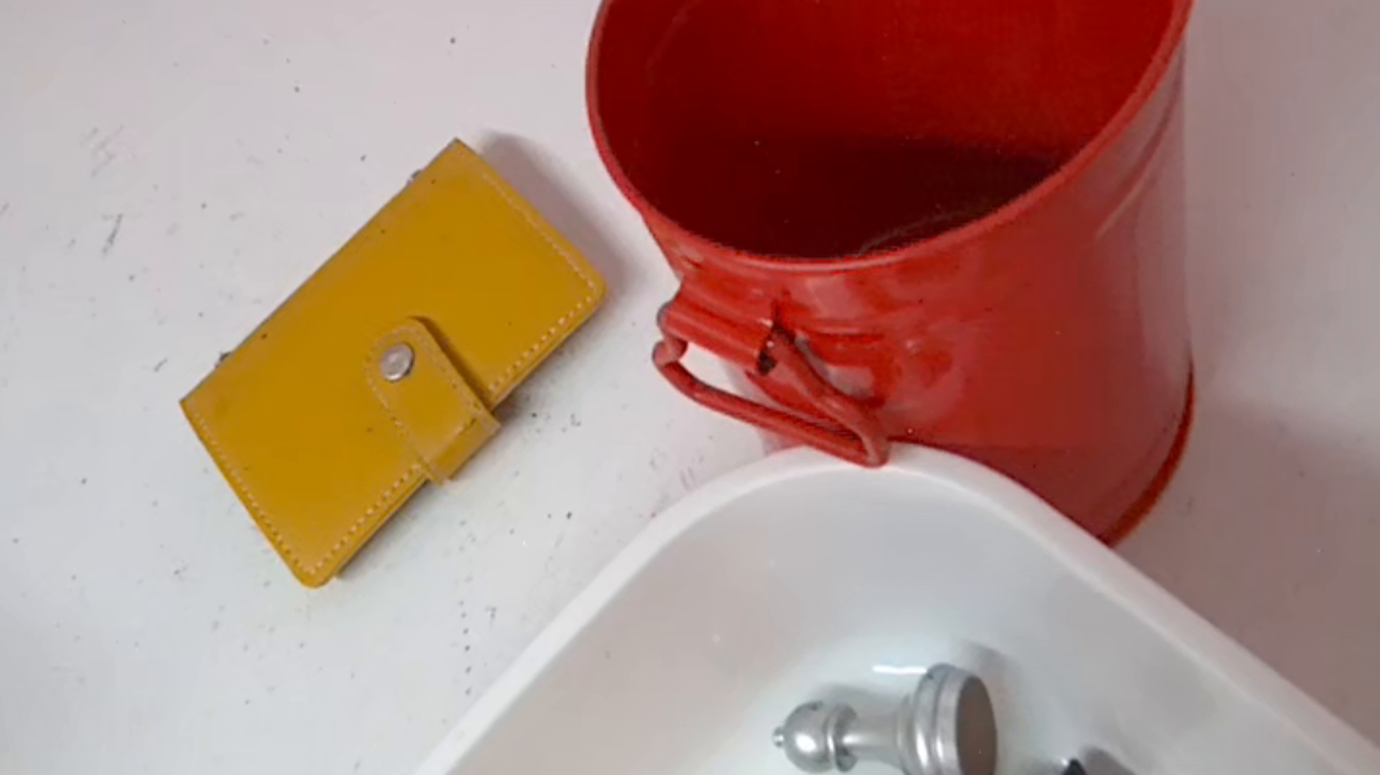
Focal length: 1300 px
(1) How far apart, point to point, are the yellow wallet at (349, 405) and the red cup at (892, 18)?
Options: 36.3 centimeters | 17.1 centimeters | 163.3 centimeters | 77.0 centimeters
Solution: 17.1 centimeters
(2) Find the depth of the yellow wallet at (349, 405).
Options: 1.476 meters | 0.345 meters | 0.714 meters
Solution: 0.345 meters
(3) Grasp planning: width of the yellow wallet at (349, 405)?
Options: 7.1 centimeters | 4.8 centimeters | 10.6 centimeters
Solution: 10.6 centimeters
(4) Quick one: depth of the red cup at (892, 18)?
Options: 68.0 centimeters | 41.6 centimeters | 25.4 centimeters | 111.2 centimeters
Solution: 25.4 centimeters
